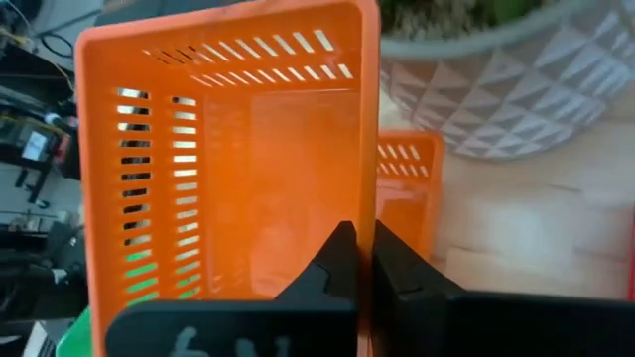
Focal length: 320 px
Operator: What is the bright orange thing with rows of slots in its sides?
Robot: It is a slotted basket that looks like plastic.
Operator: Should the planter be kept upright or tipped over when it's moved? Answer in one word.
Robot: Upright
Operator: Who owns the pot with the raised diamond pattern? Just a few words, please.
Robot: Can't tell from the photo.
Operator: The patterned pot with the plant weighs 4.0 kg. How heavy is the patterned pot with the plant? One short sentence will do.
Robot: The patterned pot with the plant weighs 4.0 kg.
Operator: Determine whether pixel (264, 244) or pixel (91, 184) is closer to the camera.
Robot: pixel (91, 184)
